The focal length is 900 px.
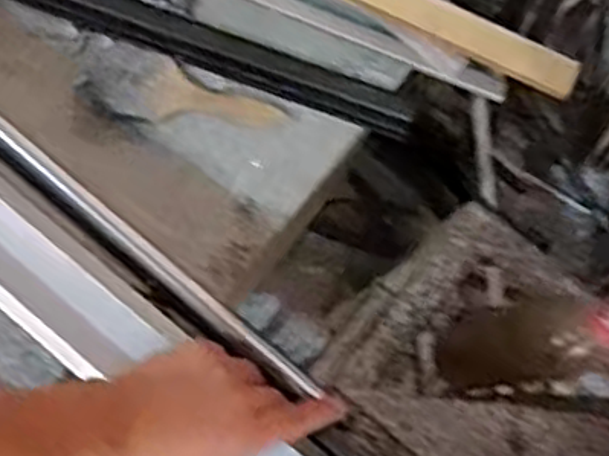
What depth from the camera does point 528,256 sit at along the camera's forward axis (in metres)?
0.867

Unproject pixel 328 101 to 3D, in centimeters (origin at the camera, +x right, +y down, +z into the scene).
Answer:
(2.2, -12.1, 85.0)

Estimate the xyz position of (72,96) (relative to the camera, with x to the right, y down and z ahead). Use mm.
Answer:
(-219, -124, 824)

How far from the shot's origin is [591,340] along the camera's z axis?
2.212 feet

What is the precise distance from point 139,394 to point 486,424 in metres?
0.294

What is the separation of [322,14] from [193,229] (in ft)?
0.825

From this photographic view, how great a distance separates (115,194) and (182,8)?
195 mm

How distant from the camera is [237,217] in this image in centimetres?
83.1

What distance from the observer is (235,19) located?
86.1 centimetres

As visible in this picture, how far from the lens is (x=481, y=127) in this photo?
1.007m

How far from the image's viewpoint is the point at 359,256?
1455 millimetres

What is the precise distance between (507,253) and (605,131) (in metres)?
0.514

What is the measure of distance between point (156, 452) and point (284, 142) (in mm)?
348

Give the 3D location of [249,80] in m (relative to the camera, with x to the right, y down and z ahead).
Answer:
(-0.053, -0.142, 0.852)

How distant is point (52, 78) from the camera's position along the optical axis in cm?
82.5

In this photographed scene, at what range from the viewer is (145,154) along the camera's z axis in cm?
82.2

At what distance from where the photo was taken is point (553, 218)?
4.641ft
